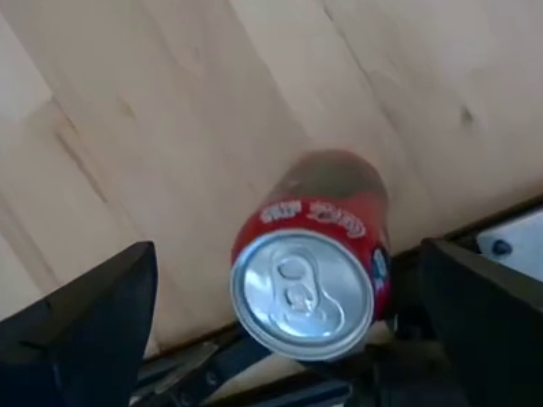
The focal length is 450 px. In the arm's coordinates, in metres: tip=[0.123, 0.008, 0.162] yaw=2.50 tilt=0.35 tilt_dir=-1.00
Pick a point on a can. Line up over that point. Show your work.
Can: pixel (311, 242)
Where the gripper would land: (329, 203)
Error right in the picture: about -0.004 m
Error up in the picture: about -0.012 m
Picture right, in the arm's axes = (cos(yaw), sin(yaw)) = (cos(2.50), sin(2.50)) = (-0.801, 0.598)
Picture up, in the arm's axes = (-sin(yaw), cos(yaw)) = (-0.598, -0.801)
Move = error right * picture right + error up * picture up = -0.004 * (-0.801, 0.598) + (-0.012) * (-0.598, -0.801) = (0.010, 0.007) m
New position = tip + move = (0.123, 0.008) + (0.010, 0.007) = (0.133, 0.015) m
Distance to move = sqrt(0.010^2 + 0.007^2) = 0.012 m
Lined up already (within 0.02 m)? 0.012 < 0.02, so yes
